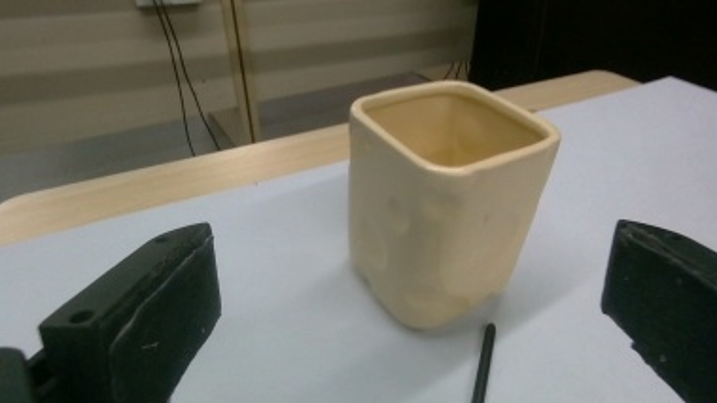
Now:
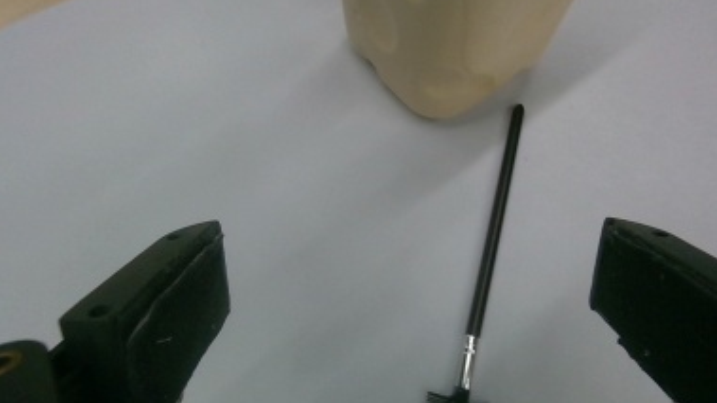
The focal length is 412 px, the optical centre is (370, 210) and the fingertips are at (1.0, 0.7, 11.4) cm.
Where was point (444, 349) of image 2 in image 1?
out of view
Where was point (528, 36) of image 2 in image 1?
[490, 266]
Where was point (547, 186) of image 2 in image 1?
[521, 400]
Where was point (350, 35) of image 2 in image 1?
[352, 256]
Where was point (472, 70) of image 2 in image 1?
[447, 290]
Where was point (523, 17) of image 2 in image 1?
[482, 250]
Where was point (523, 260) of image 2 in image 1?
out of view
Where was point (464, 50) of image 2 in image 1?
[438, 269]
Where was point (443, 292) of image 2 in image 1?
out of view
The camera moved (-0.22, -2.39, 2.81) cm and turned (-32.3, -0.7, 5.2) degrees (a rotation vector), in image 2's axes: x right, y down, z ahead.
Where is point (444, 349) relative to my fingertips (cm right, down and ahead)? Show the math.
In image 1: out of view, so can't triangulate
Estimated depth ≈ 16.6 cm
Right of the camera = (x - centre x) × depth / focal length = (444 - 370) × 16.6 / 412 = 3.0 cm
Down from the camera = (y - centre y) × depth / focal length = (349 - 210) × 16.6 / 412 = 5.6 cm
Offset = (right, down, depth) - fingertips = (3.0, 5.6, 16.6) - (1.0, 0.7, 11.4) = (2.0, 4.9, 5.2) cm
Between the fingers? no
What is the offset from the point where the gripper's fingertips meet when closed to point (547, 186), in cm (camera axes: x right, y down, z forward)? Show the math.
In image 1: (521, 400)
Lens distortion: small
Without the rotation = (521, 400) rotated by (32.3, 0.7, -5.2) degrees = (520, 143)
Disparity in y = 143 - 186 = -43 px
Pixels from centre = 143 - 210 = -67 px
Depth = (focal length × move down - pixels from centre × move ahead) / disparity = (412 × (-2.39) - (-67) × 2.81) / (-43) = (-984.68 - (-188.27)) / (-43) = -796.41 / (-43) = 18.5 cm
Right of the camera = (x - centre x) × depth / focal length = (547 - 370) × 18.5 / 412 = 7.9 cm
Down from the camera = (y - centre y) × depth / focal length = (186 - 210) × 18.5 / 412 = -1.1 cm
Offset = (right, down, depth) - fingertips = (7.9, -1.1, 18.5) - (1.0, 0.7, 11.4) = (6.9, -1.8, 7.1) cm
Between the fingers? no
